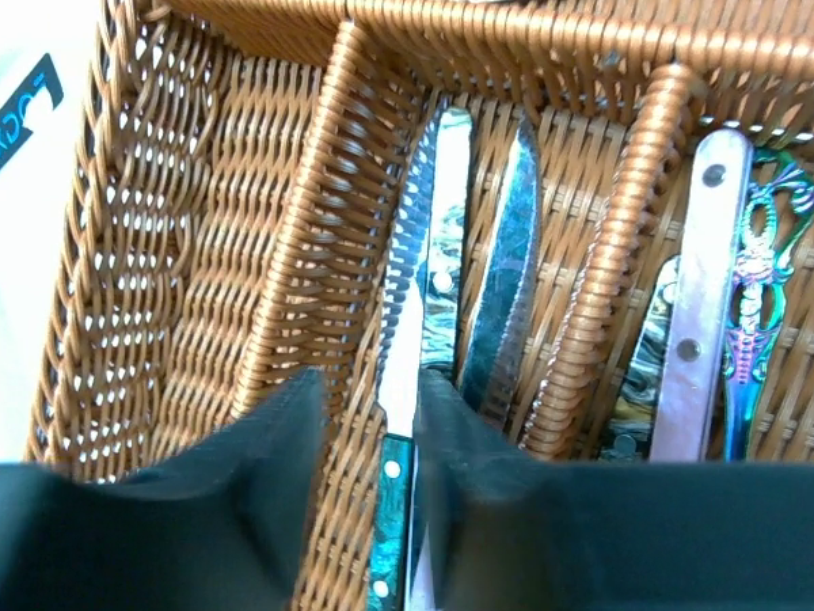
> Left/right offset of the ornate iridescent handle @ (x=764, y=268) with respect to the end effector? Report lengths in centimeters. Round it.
11 centimeters right
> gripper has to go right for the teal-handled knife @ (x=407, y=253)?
yes
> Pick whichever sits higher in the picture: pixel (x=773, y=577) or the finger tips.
the finger tips
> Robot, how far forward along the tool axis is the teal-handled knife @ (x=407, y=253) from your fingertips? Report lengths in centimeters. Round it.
about 6 centimeters
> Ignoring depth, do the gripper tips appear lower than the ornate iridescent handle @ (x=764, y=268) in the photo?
yes
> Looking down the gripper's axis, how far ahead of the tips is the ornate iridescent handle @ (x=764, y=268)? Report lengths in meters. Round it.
about 0.02 meters
